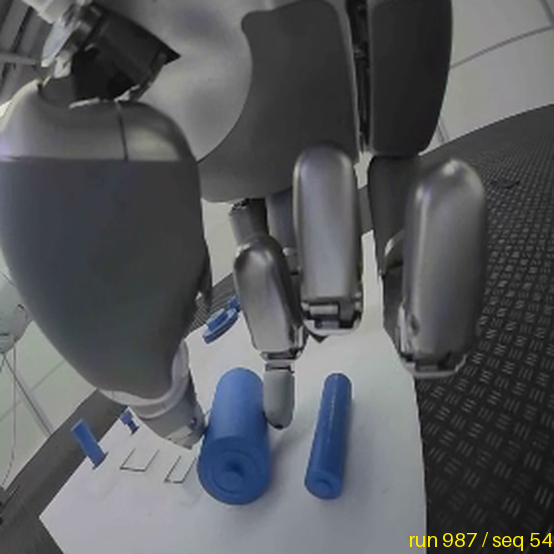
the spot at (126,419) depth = 21.5 cm.
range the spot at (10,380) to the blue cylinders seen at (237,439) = 168.3 cm.
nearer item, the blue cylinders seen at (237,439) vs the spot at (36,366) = The blue cylinders seen at (237,439).
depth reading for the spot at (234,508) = 9.9 cm.
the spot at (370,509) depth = 7.3 cm.
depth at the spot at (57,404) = 114.2 cm.
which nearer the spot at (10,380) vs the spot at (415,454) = The spot at (415,454).
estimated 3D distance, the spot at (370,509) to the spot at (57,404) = 180.4 cm.
